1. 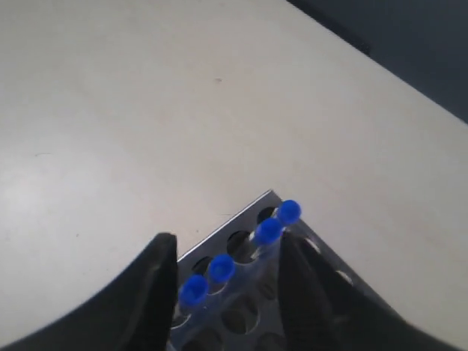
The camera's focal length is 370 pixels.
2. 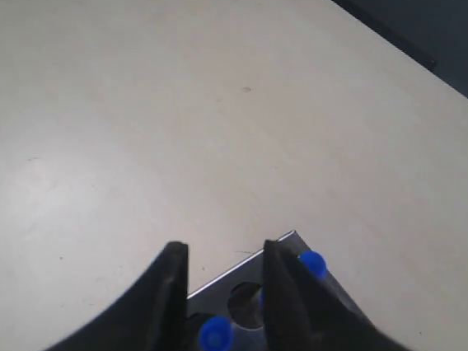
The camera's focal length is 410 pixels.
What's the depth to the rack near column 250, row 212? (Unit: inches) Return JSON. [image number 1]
{"estimate_in": 9.0}

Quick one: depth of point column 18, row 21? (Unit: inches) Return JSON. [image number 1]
{"estimate_in": 17.9}

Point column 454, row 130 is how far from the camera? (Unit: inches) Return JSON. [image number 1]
{"estimate_in": 16.4}

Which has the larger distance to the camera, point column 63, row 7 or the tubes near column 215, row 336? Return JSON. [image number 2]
{"estimate": "point column 63, row 7"}

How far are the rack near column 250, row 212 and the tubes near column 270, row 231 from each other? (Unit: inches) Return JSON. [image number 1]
{"estimate_in": 1.4}

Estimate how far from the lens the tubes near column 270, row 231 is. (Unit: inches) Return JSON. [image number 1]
{"estimate_in": 7.6}

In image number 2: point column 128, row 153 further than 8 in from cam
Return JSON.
{"estimate": true}

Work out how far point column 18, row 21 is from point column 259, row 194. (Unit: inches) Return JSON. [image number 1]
{"estimate_in": 14.8}

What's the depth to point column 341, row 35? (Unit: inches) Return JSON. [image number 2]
{"estimate_in": 18.3}

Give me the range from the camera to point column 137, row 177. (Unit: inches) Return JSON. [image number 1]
{"estimate_in": 13.5}

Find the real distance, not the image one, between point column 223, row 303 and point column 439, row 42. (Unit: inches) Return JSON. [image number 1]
{"estimate_in": 26.5}

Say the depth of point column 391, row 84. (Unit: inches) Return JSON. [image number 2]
{"estimate_in": 16.4}

